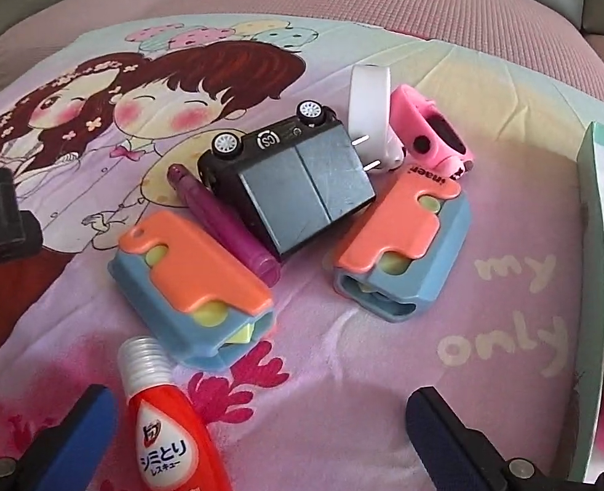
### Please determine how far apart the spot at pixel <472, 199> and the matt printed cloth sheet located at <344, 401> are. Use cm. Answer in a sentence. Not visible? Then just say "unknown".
I'd say 11.7 cm.

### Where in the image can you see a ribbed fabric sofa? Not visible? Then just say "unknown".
<313, 1>

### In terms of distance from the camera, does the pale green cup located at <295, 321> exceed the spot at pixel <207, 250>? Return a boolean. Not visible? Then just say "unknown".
unknown

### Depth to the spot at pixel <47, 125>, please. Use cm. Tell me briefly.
Around 24.8 cm.

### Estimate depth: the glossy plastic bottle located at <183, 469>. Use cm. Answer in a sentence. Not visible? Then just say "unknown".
Its depth is about 8.9 cm.

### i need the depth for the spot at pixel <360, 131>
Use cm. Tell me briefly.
Looks like 16.6 cm.

